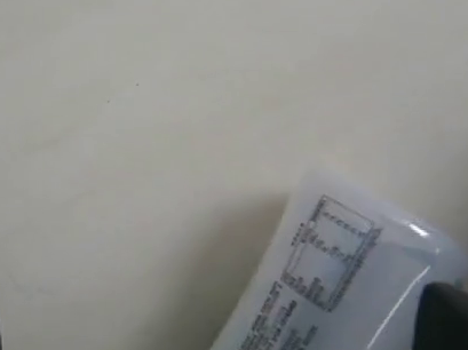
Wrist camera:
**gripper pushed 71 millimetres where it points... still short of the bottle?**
no

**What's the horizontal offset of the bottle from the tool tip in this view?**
right by 36 millimetres

